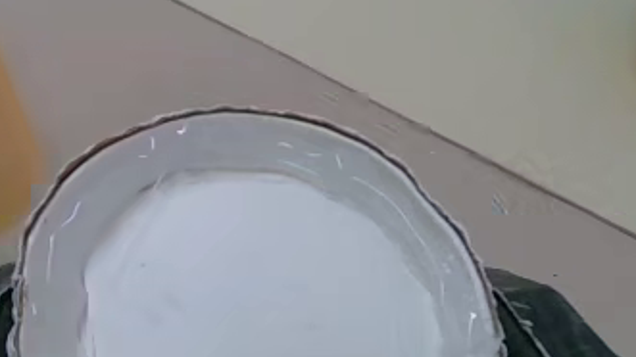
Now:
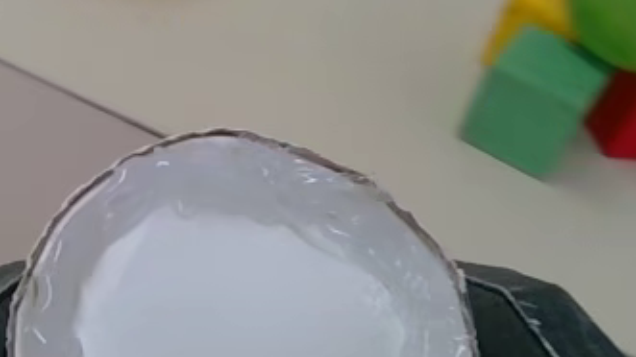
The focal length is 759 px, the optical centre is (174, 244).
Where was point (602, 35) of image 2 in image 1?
out of view
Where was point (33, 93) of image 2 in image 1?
[592, 242]
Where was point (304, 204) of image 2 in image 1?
moved
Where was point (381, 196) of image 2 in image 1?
moved
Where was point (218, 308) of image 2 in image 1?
moved
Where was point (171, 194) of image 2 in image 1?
moved
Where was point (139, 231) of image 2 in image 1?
moved
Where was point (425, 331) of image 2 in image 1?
moved
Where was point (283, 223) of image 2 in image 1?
moved
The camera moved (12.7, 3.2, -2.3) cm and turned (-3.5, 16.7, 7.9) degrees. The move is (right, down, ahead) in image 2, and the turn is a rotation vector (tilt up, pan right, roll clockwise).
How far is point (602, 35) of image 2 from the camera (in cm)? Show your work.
Match in image 1: out of view, so can't triangulate
Depth ≈ 28.4 cm
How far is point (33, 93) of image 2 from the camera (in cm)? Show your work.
Match in image 1: (592, 242)
Lens distortion: small
Corrected for the turn = (592, 242) rotated by (3.5, -16.7, -7.9) degrees = (332, 161)
Parallax in x = 332 - 33 = 299 px
Pixels from centre = 332 - 174 = 158 px
Depth = (focal length · move right - pixels from centre · move ahead) / parallax = (759 · 12.7 - 158 · (-2.3)) / 299 = (9639.3 - (-363.4)) / 299 = 10002.7 / 299 = 33.5 cm
